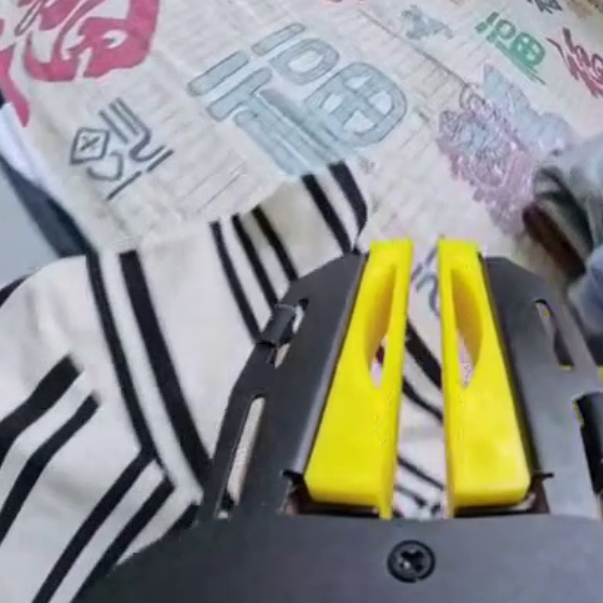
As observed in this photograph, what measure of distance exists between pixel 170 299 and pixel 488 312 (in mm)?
223

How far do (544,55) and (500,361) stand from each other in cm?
56.1

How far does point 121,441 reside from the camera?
23.7 centimetres

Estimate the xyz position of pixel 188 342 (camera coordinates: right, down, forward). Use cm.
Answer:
(-7.2, 2.6, 26.6)

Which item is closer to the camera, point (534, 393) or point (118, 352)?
point (534, 393)

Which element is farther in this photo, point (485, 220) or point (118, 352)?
point (485, 220)

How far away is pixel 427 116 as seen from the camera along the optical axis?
350 millimetres

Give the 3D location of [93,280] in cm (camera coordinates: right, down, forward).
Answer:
(-13.7, -1.0, 26.2)

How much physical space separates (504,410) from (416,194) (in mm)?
281

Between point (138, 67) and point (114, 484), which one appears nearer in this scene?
point (114, 484)

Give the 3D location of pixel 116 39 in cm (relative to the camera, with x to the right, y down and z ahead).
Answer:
(-18.4, -22.1, 31.7)

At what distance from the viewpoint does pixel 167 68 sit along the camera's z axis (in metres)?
0.318

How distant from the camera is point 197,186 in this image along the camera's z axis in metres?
0.295

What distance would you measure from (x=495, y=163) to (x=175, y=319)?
0.309m

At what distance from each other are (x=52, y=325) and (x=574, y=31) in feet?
2.487

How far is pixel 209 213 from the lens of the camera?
0.956 ft

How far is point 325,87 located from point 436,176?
129mm

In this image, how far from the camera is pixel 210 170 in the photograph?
300mm

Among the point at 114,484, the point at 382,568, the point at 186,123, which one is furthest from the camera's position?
the point at 186,123

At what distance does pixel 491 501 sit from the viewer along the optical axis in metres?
0.061

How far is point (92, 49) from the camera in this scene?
1.019 ft

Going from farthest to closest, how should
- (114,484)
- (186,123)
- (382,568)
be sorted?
(186,123) > (114,484) > (382,568)

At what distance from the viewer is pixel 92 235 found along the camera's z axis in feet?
0.890
